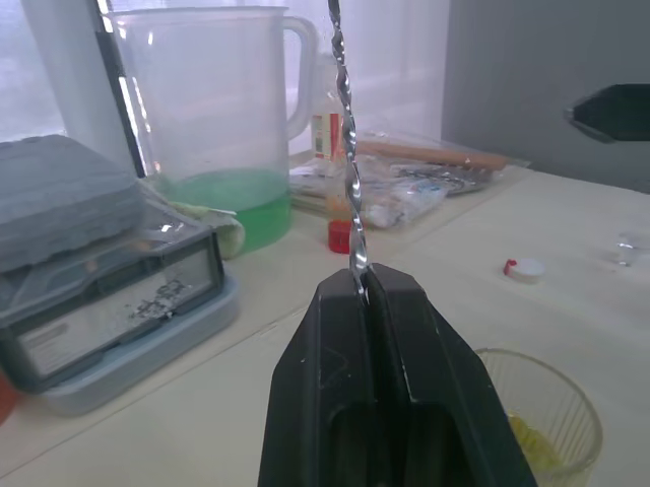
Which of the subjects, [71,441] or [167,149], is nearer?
[71,441]

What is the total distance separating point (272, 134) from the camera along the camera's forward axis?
0.445 metres

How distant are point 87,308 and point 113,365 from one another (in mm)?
45

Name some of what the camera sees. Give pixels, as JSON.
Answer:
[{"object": "long spoon", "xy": [348, 182]}]

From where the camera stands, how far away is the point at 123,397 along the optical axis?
292mm

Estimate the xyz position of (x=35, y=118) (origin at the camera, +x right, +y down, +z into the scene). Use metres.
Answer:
(-0.451, -0.197, 0.617)

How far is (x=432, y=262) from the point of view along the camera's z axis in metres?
0.432

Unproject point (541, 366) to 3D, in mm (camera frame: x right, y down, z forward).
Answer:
(104, 59, 191)

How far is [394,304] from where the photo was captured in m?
0.071

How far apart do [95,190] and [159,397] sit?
161 millimetres

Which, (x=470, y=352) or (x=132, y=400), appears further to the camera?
(x=132, y=400)

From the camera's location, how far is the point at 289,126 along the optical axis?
47.0cm

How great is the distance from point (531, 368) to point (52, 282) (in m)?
0.293

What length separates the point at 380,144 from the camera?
0.711 meters

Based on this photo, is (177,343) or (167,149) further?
(167,149)

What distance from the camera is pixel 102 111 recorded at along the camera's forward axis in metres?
0.628

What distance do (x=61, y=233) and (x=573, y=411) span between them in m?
0.331

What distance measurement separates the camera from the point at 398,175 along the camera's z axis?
0.600 meters
